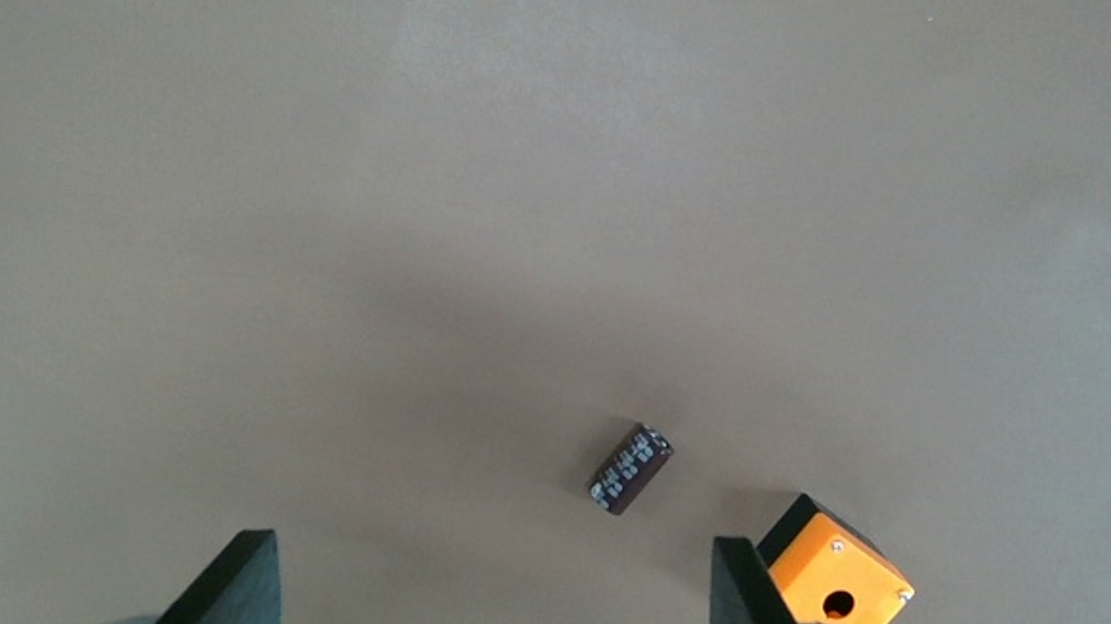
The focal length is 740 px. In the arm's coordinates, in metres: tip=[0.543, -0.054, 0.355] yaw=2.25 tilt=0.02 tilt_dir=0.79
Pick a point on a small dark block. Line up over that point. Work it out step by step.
Small dark block: at (642, 453)
Going straight down, the gripper lands at: (528, 299)
Gap right in the image ≈ 0.077 m
Gap up in the image ≈ -0.103 m
Image right, in the arm's axes = (cos(yaw), sin(yaw)) = (cos(2.25), sin(2.25)) = (-0.628, 0.778)
Image up, in the arm's axes = (-sin(yaw), cos(yaw)) = (-0.778, -0.628)
Move = gap right × image right + gap up × image up = 0.077 × (-0.628, 0.778) + (-0.103) × (-0.778, -0.628) = (0.032, 0.125) m
Goal = tip + move = (0.543, -0.054) + (0.032, 0.125) = (0.575, 0.071) m
Distance to move = √(0.032² + 0.125²) = 0.129 m
Lined up already (within 0.02 m)? 0.129 ≥ 0.02, so no
